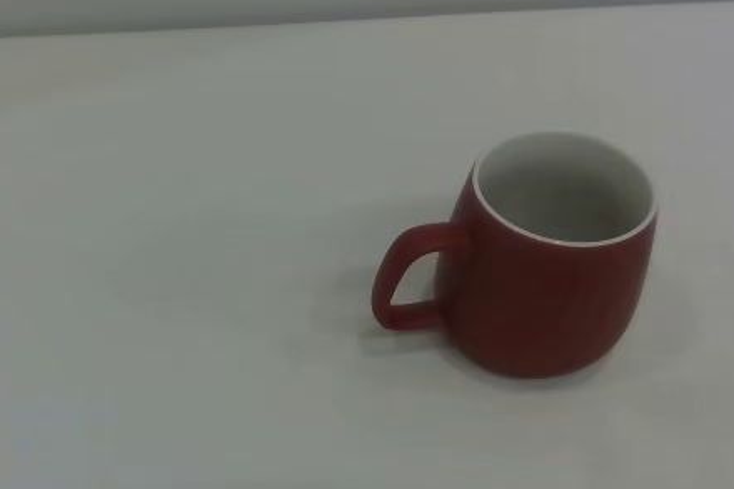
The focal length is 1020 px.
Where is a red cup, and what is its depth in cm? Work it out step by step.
Location: (542, 246)
Opposite edges: (477, 362), (568, 134)
Span in pixels = √((568 − 477)² + (362 − 134)²) = 245 px
Real span ≈ 11.3 cm
Depth = focal length × real span ÷ span in pixels = 1020 × 11.3 ÷ 245 = 47.0 cm
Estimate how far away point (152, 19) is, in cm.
70.1
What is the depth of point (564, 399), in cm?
48.5
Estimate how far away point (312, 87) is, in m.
0.648
